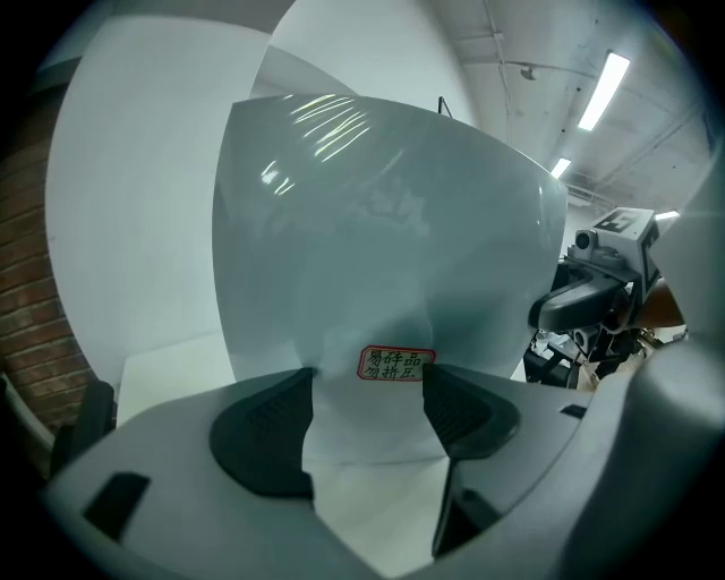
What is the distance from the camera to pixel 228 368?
26.2cm

